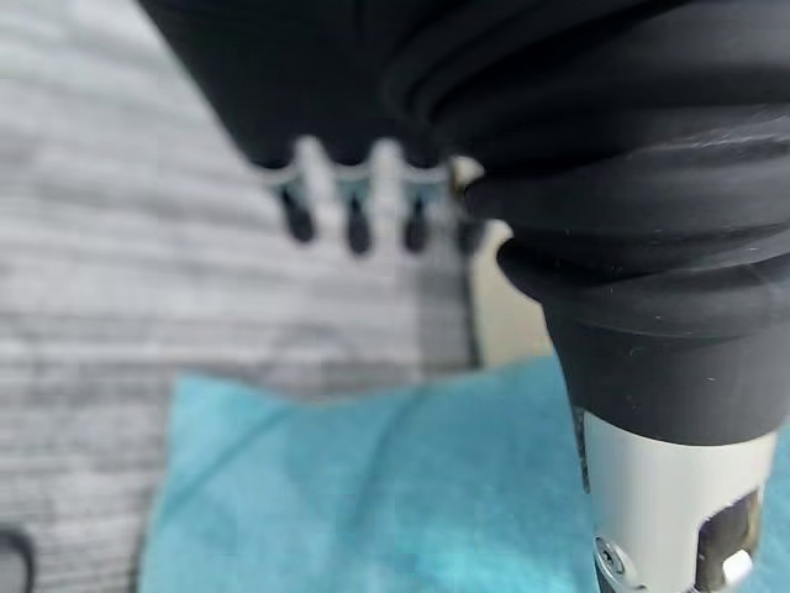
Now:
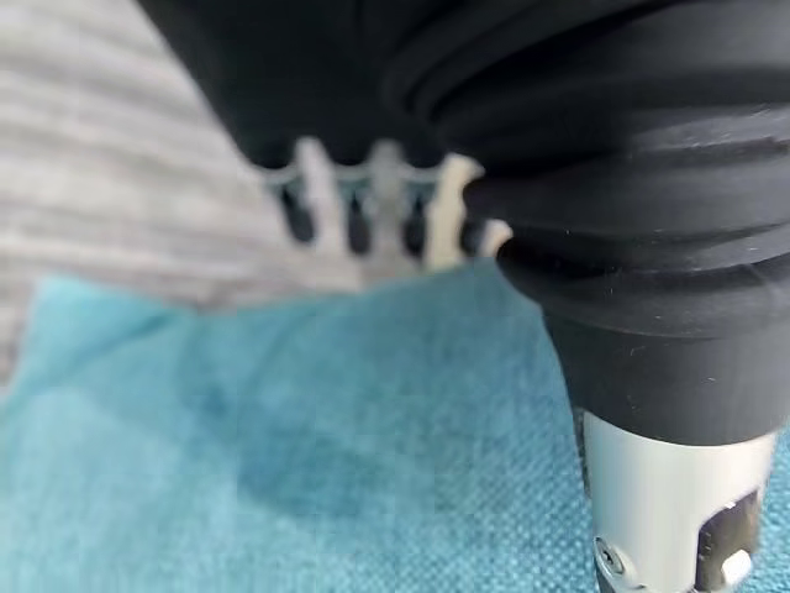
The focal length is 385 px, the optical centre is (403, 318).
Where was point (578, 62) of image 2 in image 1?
on the gripper
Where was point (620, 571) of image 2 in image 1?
on the gripper
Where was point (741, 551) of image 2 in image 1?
on the gripper
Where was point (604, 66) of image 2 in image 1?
on the gripper
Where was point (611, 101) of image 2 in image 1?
on the gripper
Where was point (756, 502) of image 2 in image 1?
on the gripper
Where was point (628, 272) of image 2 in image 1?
on the gripper
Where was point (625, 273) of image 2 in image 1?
on the gripper
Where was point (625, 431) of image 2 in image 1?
on the gripper
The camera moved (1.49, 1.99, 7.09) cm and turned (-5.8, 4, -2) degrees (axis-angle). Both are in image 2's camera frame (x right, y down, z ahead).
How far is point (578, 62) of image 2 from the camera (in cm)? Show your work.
Same point in image 1: it moves with the camera, so can't triangulate
Depth ≈ 5.0 cm
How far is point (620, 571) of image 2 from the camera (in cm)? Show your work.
Same point in image 1: it moves with the camera, so can't triangulate
Depth ≈ 9.4 cm
